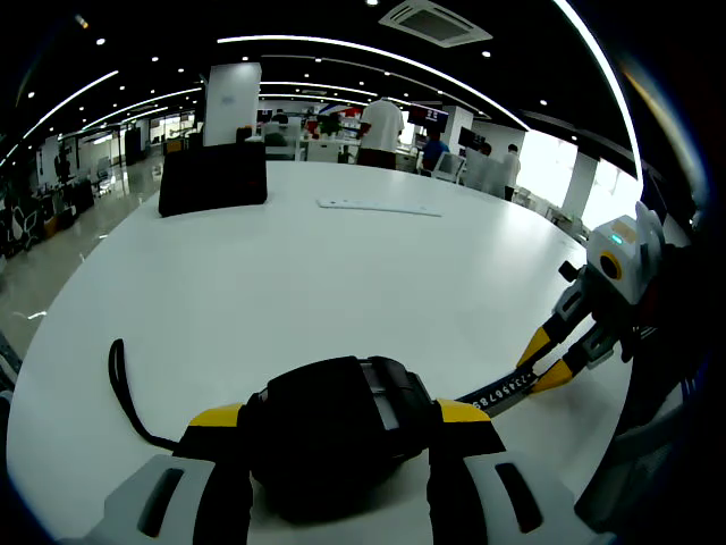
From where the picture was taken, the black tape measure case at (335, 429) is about 6 cm away.
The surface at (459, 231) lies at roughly 48 cm from the camera.
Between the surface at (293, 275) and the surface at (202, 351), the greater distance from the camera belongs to the surface at (293, 275).
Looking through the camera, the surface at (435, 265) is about 33 cm away.
